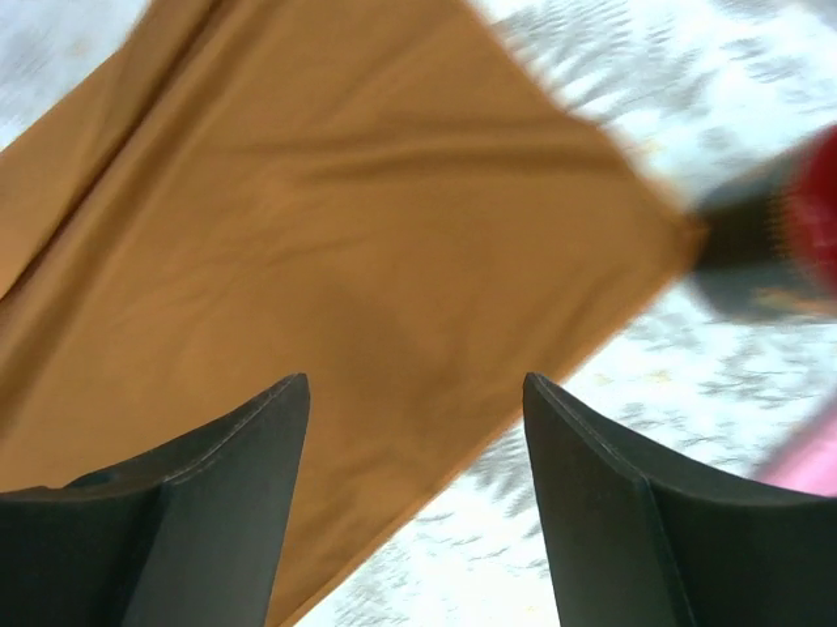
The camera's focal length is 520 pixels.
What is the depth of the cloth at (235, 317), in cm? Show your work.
True span ~ 41.6 cm
Endpoints: (77, 474), (504, 52)
Span in pixels = sqrt((504 - 77)**2 + (474 - 52)**2) = 600 px
Depth = focal length * true span / span in pixels = 520 * 41.6 / 600 = 36.1 cm
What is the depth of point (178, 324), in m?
0.352
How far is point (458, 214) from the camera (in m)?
0.353
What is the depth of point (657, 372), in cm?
34.9
